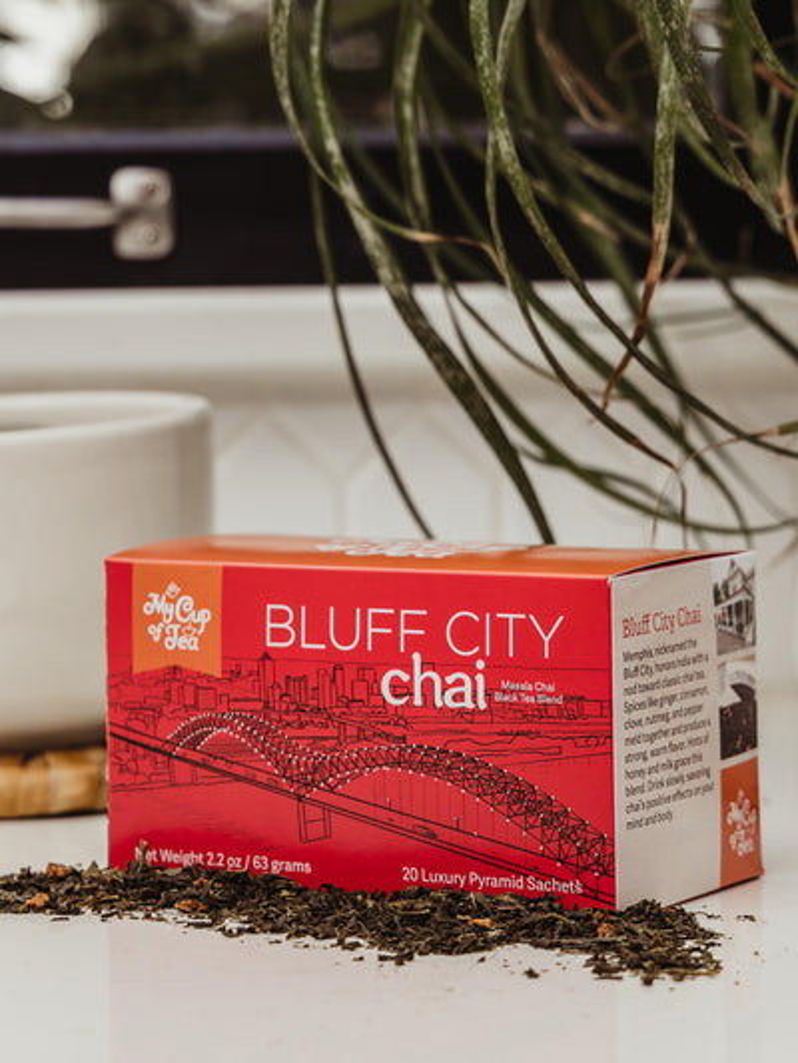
Query: What's the span of the tea box top flap along its longest direction?
a: 0.324m b: 0.173m
Result: b: 0.173m
Query: Report the depth value at the box of chai tea at (437,716).
a: 1.312m b: 2.538m c: 0.678m d: 0.350m
Result: c: 0.678m
Query: Quick one: depth of the tea box top flap?
a: 0.710m b: 1.374m c: 0.367m
Result: a: 0.710m
